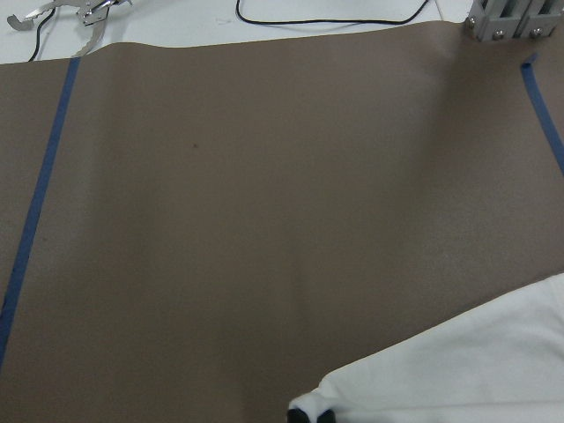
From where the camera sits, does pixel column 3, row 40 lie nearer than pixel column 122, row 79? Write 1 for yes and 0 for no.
0

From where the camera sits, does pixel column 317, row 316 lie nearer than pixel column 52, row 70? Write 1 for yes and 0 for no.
1

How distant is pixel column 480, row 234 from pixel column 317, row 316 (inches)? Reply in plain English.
Straight-line distance, pixel column 317, row 316 to pixel column 480, row 234: 4.9 in.

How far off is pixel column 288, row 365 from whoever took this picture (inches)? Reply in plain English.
By my estimate, pixel column 288, row 365 is 9.7 in from the camera.

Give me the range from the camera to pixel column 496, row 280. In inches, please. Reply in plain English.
Pixel column 496, row 280 has a depth from the camera of 10.4 in.

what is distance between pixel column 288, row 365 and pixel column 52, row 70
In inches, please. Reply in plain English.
Pixel column 52, row 70 lies at a distance from pixel column 288, row 365 of about 13.5 in.

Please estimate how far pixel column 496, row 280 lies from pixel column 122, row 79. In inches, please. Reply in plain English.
From pixel column 496, row 280 to pixel column 122, row 79 it is 13.5 in.

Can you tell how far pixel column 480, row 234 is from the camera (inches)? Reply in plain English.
From the viewpoint of this photo, pixel column 480, row 234 is 11.0 in away.

